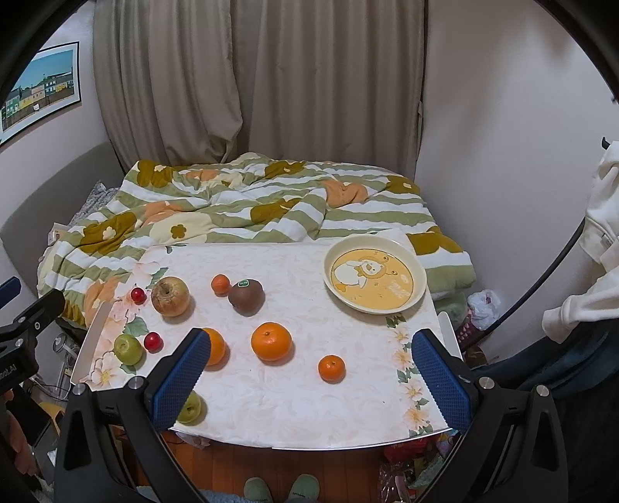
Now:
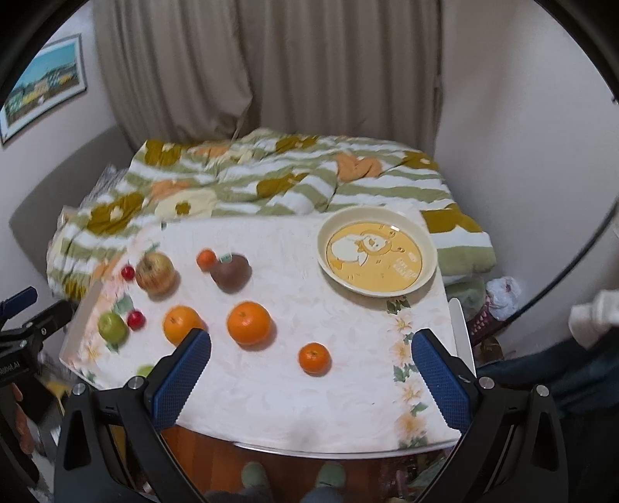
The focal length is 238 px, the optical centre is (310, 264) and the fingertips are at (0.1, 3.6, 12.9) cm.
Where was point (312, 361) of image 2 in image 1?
[331, 370]
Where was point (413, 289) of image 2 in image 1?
[408, 306]
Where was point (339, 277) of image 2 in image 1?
[345, 298]
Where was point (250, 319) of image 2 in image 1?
[274, 338]
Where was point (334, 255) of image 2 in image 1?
[338, 279]
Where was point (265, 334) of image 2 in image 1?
[287, 351]
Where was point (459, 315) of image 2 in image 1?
[448, 326]
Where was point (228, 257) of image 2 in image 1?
[245, 282]
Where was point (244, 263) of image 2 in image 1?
[259, 288]
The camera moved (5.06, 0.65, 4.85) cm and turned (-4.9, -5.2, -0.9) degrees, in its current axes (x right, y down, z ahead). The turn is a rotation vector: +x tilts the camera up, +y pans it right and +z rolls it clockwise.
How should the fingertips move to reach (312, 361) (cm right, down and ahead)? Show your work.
Same point in image 1: (331, 370)
Lens distortion: small
Corrected for the turn = (331, 370) rotated by (4.9, 5.2, 0.9) degrees = (350, 348)
Disparity in x = 350 − 312 = 38 px
Pixels from centre = 350 − 310 = 40 px
Depth = (focal length × move right − pixels from centre × move ahead) / disparity = (238 × 5.06 − 40 × 4.85) / 38 = (1204.28 − 194) / 38 = 1010.28 / 38 = 26.6 cm
Right of the camera ≈ 0.3 cm
Down from the camera ≈ 11.6 cm
From the fingertips = (right, down, depth) − fingertips = (0.3, 11.6, 26.6) − (0.1, 3.6, 12.9) = (0.2, 8.0, 13.7) cm
Between the fingers? no
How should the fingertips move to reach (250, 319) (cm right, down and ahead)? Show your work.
Same point in image 1: (274, 338)
Lens distortion: small
Corrected for the turn = (274, 338) rotated by (4.9, 5.2, 0.9) degrees = (295, 315)
Disparity in x = 295 − 250 = 45 px
Pixels from centre = 295 − 310 = -15 px
Depth = (focal length × move right − pixels from centre × move ahead) / disparity = (238 × 5.06 − (-15) × 4.85) / 45 = (1204.28 − (-72.75)) / 45 = 1277.03 / 45 = 28.4 cm
Right of the camera ≈ -7.5 cm
Down from the camera ≈ 6.8 cm
From the fingertips = (right, down, depth) − fingertips = (-7.5, 6.8, 28.4) − (0.1, 3.6, 12.9) = (-7.6, 3.2, 15.5) cm
Between the fingers? no
